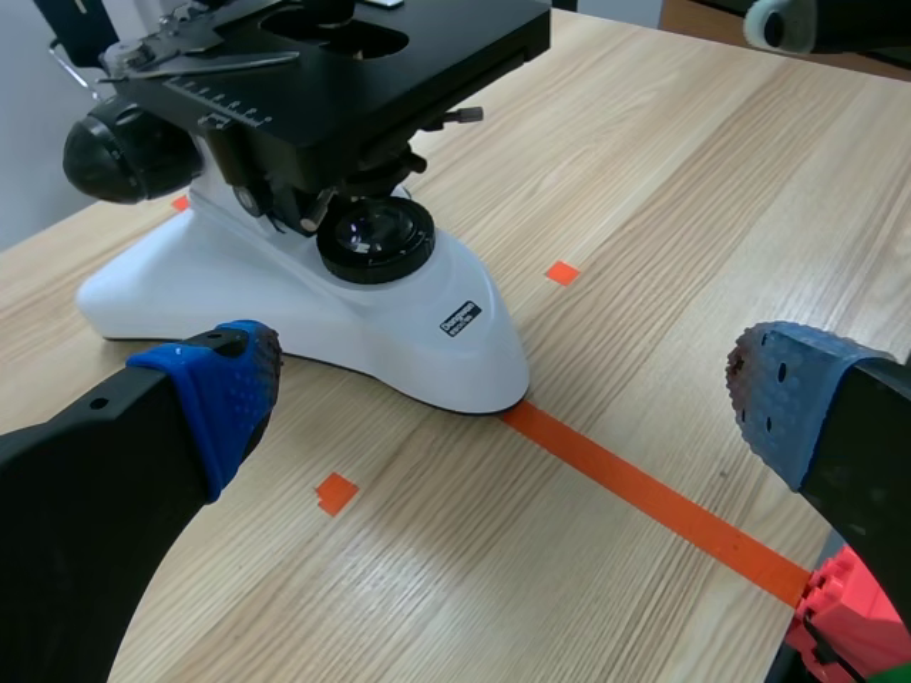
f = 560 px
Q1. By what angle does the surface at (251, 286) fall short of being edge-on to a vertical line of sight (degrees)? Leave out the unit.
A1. 67

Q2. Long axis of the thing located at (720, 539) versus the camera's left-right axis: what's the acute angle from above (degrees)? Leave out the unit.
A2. 40

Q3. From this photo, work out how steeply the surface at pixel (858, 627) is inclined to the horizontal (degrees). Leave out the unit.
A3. 78

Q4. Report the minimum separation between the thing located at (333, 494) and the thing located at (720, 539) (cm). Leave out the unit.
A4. 9.1

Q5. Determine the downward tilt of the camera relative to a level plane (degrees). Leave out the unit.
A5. 49

